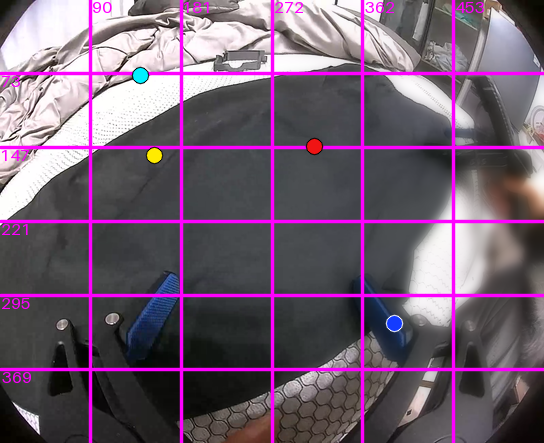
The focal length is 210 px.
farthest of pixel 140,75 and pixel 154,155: pixel 140,75
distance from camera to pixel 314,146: 7.6in
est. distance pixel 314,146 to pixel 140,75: 21.6in
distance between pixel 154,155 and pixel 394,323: 8.8in
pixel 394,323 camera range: 2.8in
